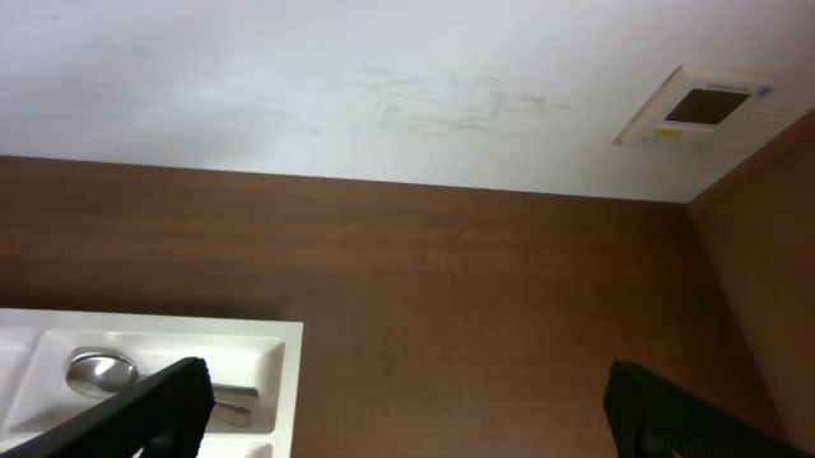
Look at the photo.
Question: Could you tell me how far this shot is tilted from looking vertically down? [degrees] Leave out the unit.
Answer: 31

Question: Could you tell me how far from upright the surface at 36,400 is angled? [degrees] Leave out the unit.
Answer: 28

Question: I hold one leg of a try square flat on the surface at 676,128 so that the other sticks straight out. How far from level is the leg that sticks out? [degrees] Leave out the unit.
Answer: 2

